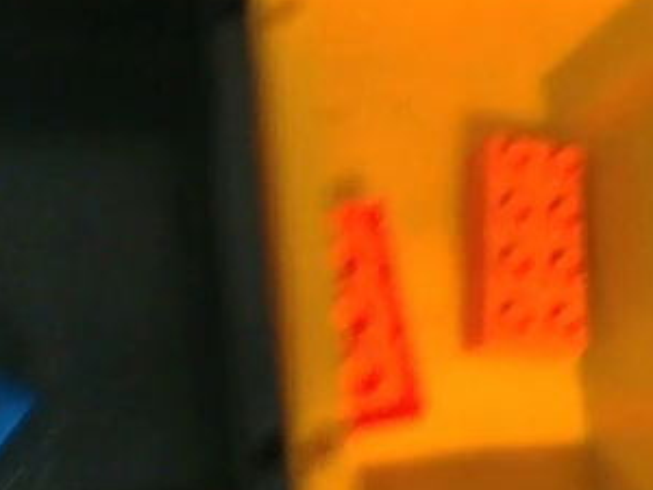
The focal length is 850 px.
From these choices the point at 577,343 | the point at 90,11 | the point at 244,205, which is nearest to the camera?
the point at 244,205

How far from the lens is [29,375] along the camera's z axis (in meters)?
0.22

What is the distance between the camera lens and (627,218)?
0.771 feet

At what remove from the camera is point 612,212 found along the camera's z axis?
9.52 inches

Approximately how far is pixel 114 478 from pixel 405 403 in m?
0.08

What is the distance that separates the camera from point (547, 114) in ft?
0.90

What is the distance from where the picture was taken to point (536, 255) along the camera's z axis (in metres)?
0.24

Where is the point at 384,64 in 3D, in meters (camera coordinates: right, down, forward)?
(0.018, -0.053, 0.257)

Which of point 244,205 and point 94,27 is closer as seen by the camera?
point 244,205

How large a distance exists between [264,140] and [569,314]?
11.6 cm

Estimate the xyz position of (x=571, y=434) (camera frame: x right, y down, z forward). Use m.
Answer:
(0.077, 0.059, 0.255)

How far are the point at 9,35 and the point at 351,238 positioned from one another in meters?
0.10

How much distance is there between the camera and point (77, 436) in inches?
8.76

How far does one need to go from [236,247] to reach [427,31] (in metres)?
0.10

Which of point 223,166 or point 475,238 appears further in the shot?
point 475,238

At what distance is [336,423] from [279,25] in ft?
0.26

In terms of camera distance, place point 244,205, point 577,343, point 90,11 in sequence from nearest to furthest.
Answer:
1. point 244,205
2. point 90,11
3. point 577,343

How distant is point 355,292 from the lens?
0.23 metres

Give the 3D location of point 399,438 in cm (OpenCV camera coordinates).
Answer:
(2.1, 5.6, 24.0)

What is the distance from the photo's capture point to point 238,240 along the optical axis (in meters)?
0.17

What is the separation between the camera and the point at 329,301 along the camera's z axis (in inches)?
6.57

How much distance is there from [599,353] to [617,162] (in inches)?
2.25
